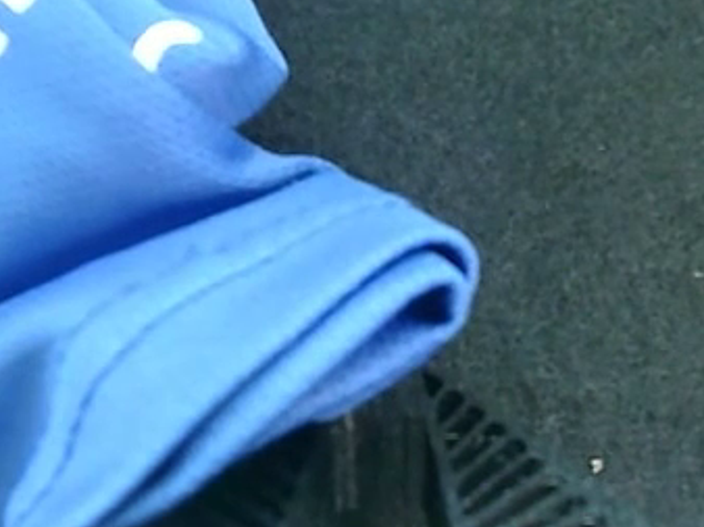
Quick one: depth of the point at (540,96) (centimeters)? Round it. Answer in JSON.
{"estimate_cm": 14}

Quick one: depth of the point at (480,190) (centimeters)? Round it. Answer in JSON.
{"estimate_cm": 14}

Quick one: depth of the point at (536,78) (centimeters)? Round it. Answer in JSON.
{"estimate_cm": 14}

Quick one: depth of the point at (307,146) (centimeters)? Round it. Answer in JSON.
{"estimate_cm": 14}

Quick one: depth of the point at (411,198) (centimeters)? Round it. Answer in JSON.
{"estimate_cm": 14}

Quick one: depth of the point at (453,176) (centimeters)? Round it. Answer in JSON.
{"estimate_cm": 14}

